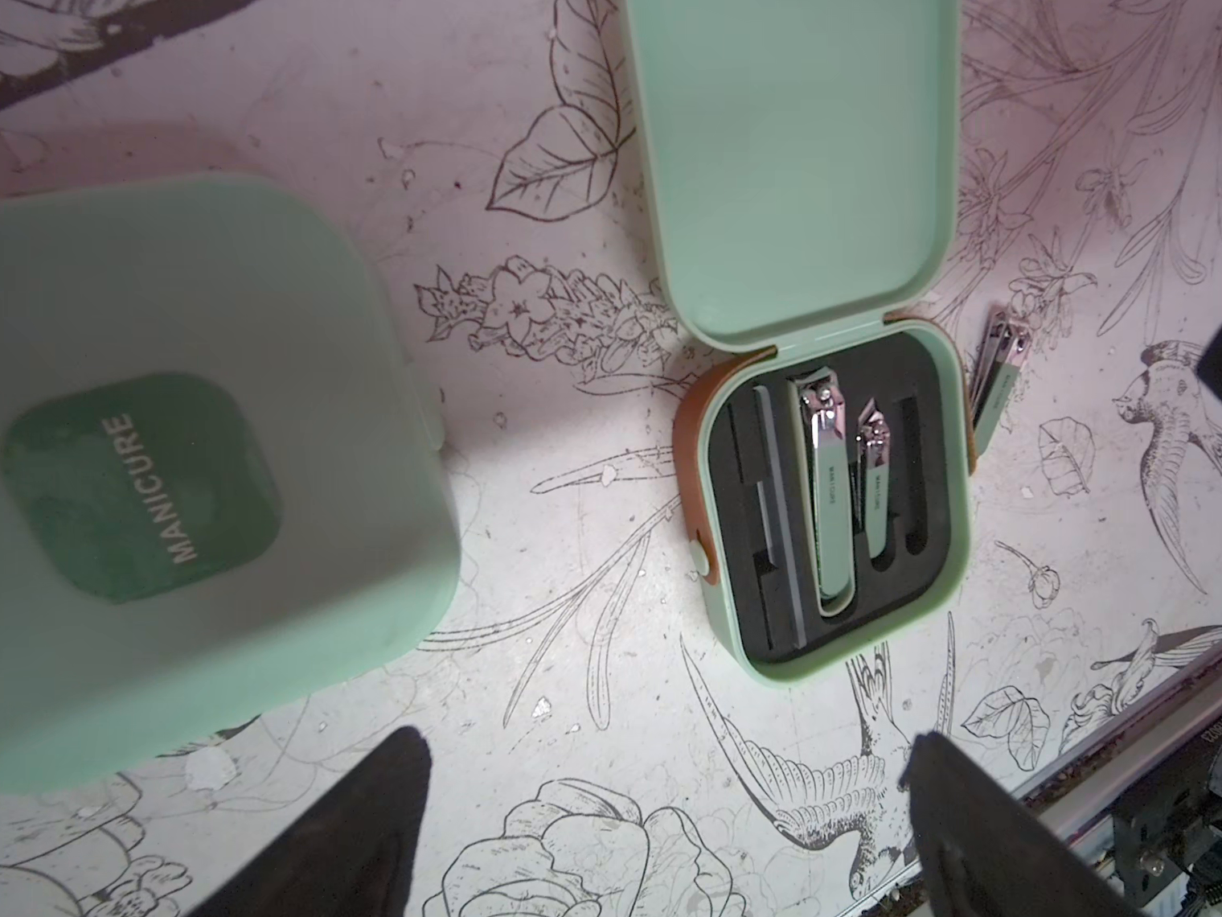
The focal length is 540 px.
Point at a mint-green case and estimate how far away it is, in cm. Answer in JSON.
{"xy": [192, 540], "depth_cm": 11.5}
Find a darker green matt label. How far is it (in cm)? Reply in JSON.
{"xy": [133, 462], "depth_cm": 10.9}
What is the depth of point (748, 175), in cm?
17.5
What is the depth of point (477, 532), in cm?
16.3
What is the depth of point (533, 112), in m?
0.150
